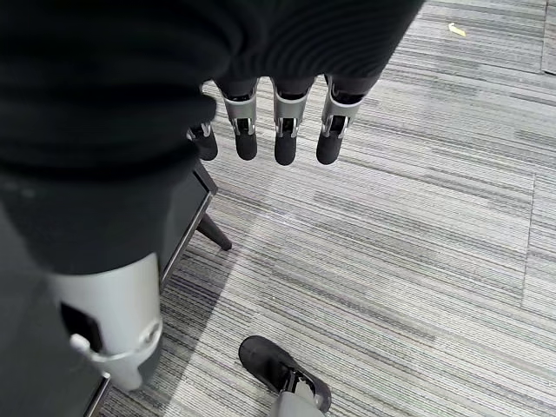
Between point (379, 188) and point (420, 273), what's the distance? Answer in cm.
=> 20.4
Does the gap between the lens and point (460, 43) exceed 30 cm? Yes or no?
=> yes
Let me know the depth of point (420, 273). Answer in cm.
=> 54.6
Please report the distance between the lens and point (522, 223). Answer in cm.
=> 55.1
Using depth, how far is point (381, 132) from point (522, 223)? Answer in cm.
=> 35.0
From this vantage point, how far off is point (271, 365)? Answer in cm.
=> 47.9
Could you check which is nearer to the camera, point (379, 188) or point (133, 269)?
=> point (133, 269)
